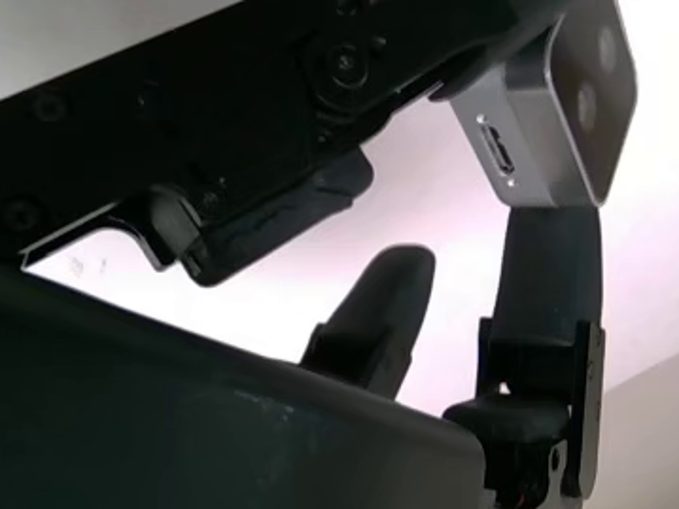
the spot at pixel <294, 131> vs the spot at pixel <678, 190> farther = the spot at pixel <678, 190>
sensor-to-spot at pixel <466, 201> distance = 0.318 meters
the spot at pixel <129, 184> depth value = 0.079 meters
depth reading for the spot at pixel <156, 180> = 0.080 meters
